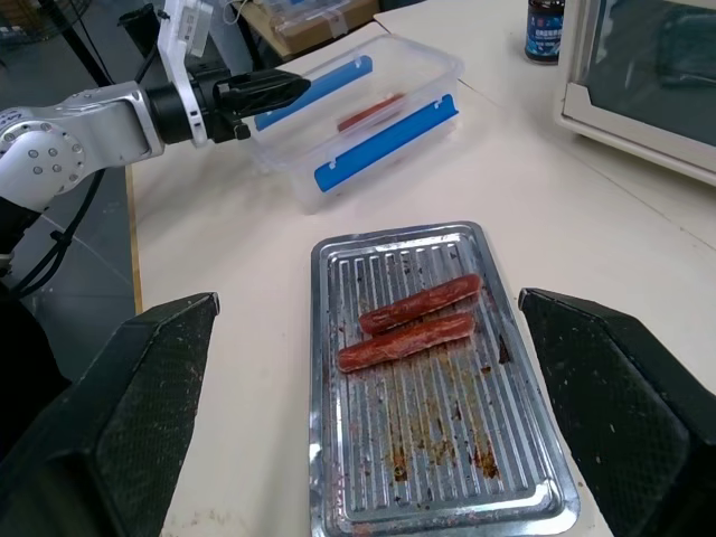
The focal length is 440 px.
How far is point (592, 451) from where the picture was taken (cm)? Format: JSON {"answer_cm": 7.5}
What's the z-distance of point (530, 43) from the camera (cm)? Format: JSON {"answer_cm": 48.9}
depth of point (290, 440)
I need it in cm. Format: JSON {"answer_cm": 27.6}
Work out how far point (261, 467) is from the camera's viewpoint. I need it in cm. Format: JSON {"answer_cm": 27.0}
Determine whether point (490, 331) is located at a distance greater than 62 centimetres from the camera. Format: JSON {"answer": false}
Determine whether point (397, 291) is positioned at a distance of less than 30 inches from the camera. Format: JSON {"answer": true}
